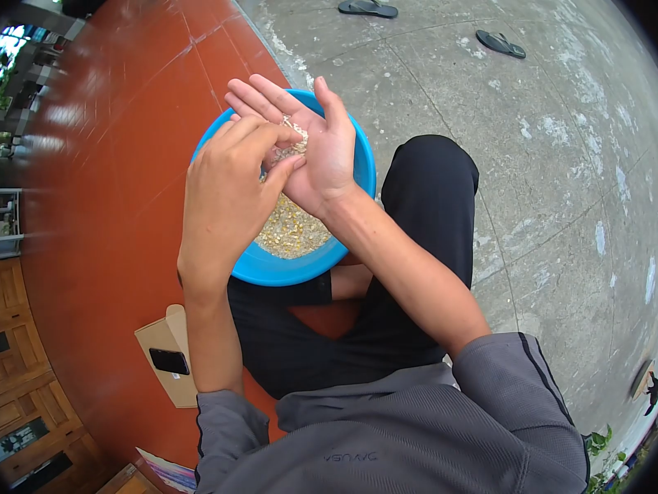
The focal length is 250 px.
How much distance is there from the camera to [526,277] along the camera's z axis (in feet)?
2.50

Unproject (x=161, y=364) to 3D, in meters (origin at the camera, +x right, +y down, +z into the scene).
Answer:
(-0.523, 0.369, 0.601)

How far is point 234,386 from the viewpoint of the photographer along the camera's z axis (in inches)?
12.45

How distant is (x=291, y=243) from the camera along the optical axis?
1.787 ft

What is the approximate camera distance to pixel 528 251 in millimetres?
747

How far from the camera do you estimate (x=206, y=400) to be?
0.28 m

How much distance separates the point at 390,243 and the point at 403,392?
0.23m

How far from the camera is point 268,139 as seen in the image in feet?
0.64

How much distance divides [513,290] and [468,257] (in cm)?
69.5

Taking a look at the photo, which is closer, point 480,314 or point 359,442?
point 359,442

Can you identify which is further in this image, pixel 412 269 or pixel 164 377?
pixel 164 377

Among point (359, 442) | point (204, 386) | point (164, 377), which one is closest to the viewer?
point (359, 442)

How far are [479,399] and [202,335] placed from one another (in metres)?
0.31

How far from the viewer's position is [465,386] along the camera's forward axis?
23.4cm

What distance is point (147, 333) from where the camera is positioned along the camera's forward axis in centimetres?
69.5

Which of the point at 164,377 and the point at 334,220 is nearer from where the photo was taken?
the point at 334,220

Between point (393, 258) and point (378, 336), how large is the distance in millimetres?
265

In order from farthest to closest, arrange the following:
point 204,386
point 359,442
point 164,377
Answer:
1. point 164,377
2. point 204,386
3. point 359,442

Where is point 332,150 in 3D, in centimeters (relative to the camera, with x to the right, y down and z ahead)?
(0.4, -9.0, 22.5)

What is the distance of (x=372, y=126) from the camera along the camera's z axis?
0.80m

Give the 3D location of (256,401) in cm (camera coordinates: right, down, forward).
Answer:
(-24.0, 52.2, 71.3)

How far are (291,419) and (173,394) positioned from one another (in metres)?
0.50

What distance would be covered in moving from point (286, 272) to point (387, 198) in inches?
8.68
